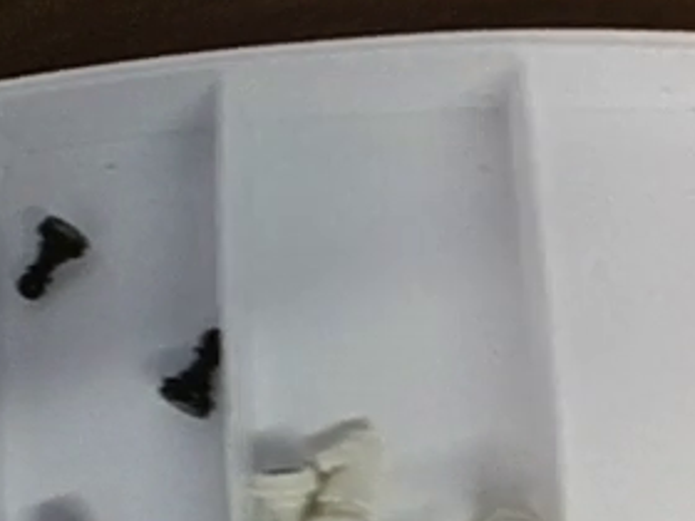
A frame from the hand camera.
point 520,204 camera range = 0.239 meters.
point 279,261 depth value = 0.240 meters.
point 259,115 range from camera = 0.247 meters.
